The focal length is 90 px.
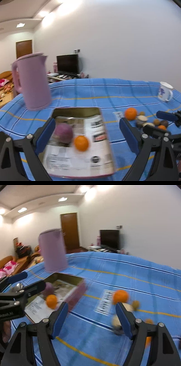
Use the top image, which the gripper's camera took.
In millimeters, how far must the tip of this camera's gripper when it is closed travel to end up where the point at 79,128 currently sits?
130

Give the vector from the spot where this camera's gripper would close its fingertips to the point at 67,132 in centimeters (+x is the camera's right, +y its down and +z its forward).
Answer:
(-4.8, 5.4, 4.5)

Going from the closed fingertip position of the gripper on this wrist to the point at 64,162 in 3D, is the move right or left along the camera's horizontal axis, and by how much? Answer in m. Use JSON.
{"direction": "left", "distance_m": 0.050}

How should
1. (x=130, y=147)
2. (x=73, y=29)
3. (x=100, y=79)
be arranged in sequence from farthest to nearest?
(x=73, y=29)
(x=100, y=79)
(x=130, y=147)

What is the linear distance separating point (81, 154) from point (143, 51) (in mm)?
1490

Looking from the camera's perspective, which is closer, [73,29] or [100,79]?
[100,79]

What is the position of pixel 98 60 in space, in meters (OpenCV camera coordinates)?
(0.169, -0.591, 1.608)

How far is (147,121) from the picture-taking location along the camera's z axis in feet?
0.817

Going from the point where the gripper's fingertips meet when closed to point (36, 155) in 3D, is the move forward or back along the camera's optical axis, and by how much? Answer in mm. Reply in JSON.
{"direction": "back", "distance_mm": 87}

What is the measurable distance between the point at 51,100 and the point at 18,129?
8.17 inches

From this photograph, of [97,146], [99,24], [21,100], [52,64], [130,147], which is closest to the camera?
[130,147]

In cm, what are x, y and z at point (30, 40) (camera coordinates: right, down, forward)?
(-293.3, -258.1, 289.2)

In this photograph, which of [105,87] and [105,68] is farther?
[105,68]

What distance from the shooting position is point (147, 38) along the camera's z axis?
3.082ft

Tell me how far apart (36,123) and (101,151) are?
8.84 inches

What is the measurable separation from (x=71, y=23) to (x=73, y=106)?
7.270 feet

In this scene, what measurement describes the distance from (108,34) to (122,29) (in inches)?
11.51

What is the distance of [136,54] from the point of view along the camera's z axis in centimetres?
116.4

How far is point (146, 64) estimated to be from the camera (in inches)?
44.03

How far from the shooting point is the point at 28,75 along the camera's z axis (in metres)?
0.250

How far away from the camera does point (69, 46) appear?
1.917m

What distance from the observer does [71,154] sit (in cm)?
15.6

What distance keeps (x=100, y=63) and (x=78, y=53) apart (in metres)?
0.610

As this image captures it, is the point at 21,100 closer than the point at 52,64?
Yes

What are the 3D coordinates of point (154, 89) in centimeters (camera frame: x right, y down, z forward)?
(43.5, -1.2, 45.7)

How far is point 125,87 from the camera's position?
45.6 centimetres

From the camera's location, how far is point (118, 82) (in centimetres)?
47.1
